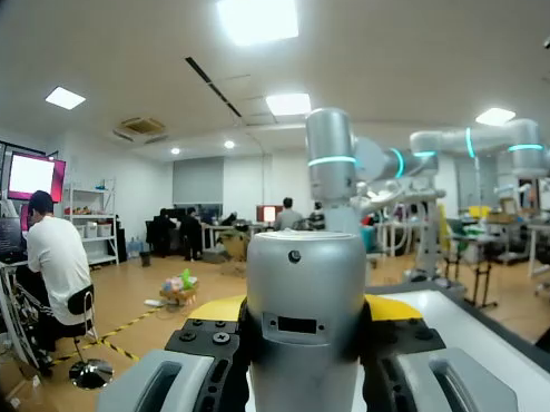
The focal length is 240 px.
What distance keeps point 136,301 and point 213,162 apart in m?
3.902

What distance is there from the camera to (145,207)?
5185 millimetres

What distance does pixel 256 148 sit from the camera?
5.202m

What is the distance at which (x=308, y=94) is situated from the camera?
293.2 centimetres

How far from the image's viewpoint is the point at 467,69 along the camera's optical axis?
1.683 metres

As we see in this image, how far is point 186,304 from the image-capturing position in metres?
2.456

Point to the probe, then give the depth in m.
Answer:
(306, 332), 0.074 m

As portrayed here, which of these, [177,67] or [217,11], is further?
[177,67]

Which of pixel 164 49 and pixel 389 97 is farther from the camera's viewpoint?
pixel 389 97

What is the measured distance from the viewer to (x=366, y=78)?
2396mm

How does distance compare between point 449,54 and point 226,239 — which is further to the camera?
point 226,239

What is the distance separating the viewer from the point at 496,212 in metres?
2.887

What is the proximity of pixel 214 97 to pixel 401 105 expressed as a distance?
2.761m

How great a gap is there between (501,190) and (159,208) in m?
7.835

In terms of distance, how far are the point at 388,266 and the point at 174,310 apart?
11.127ft

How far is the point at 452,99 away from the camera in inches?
96.40

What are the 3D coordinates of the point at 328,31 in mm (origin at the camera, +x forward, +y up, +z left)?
(1657, 1568, -426)

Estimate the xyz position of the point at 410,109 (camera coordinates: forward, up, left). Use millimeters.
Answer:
(3050, 1530, -2092)
